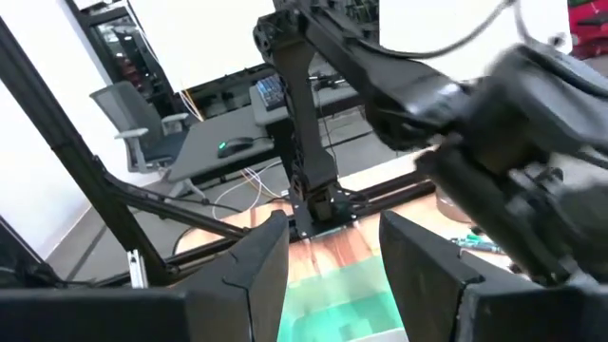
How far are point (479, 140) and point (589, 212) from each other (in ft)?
0.245

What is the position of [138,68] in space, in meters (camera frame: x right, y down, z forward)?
(-1.804, -1.069, 3.205)

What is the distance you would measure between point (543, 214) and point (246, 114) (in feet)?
4.145

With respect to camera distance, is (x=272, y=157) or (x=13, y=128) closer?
(x=272, y=157)

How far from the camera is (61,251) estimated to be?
274.7cm

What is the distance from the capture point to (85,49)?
301.1cm

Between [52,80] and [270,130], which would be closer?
[270,130]

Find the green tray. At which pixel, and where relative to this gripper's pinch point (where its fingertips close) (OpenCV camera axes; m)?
(347, 304), offset (0.048, 0.191, 0.371)

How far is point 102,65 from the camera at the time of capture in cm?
313.2

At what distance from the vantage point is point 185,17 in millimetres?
2810

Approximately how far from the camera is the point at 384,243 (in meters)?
0.101

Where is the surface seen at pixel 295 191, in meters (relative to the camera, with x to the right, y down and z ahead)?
(-0.029, 0.043, 0.636)

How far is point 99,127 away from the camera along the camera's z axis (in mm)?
2943

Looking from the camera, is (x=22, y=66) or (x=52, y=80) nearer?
(x=22, y=66)

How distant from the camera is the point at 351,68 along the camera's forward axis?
31.3cm

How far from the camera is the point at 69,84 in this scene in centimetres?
277.6

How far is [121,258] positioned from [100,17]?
7.765ft

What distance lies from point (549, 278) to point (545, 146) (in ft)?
0.324
